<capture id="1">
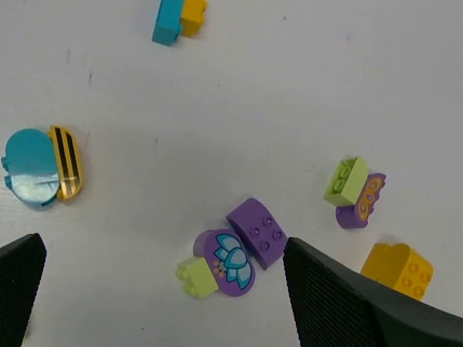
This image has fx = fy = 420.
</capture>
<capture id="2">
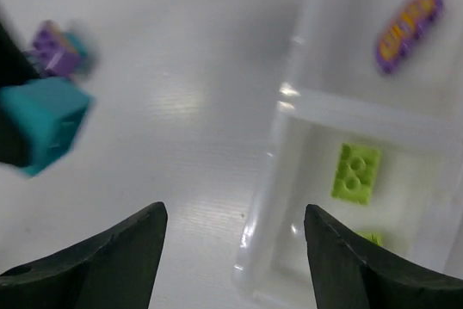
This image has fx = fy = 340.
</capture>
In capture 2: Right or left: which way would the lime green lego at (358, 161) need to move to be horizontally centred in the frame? left
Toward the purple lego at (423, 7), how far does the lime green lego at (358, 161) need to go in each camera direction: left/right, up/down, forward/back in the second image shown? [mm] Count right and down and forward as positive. [35, -109, -36]
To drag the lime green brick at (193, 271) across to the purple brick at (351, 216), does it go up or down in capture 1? up
